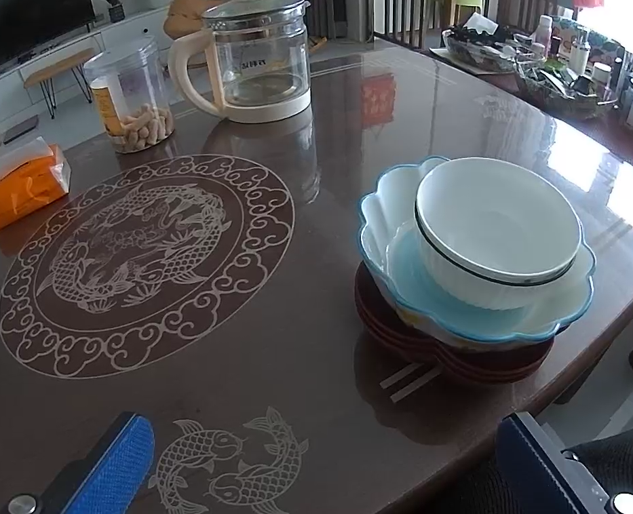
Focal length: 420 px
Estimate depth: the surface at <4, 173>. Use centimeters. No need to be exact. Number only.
47
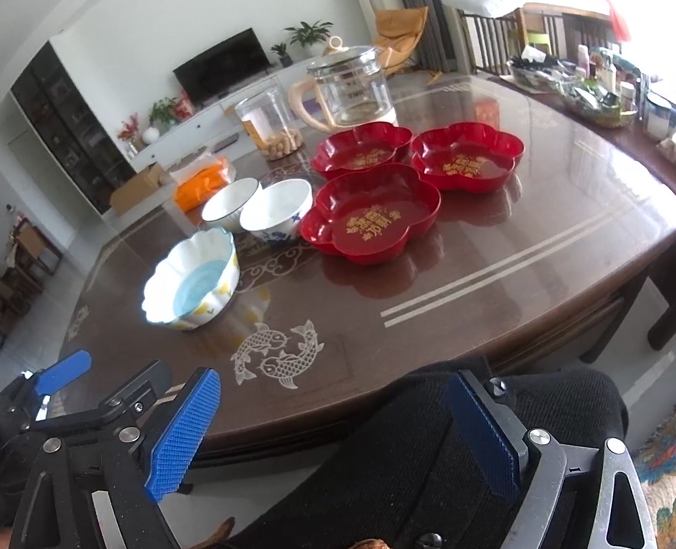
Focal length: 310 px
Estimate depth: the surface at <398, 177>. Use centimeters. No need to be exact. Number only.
42
